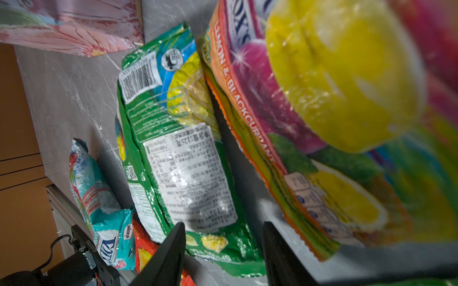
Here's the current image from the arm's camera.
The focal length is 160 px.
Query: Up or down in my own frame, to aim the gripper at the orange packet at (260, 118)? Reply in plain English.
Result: For pointing at the orange packet at (260, 118), the required vertical shift in the gripper frame is up.
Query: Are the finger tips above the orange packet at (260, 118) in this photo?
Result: No.
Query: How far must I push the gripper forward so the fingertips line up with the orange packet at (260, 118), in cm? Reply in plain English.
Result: In the pointing direction, the distance still to close between the jaws and the orange packet at (260, 118) is 0.6 cm.
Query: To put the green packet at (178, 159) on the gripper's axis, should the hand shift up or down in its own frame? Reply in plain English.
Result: To aim directly at the green packet at (178, 159), the end effector must shift, in its own frame, up.
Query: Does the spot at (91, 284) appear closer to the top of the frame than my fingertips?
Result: No.
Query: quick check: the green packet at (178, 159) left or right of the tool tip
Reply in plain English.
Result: The side of the gripper that the green packet at (178, 159) is on is the left.
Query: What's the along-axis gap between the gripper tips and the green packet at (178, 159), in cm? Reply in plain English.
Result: Projected onto the approach axis, the distance from the fingertips to the green packet at (178, 159) comes to 1.6 cm.
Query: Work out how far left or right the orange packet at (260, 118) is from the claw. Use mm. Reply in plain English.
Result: I need to move sideways to line up with the orange packet at (260, 118), and the move is 16 mm to the right.
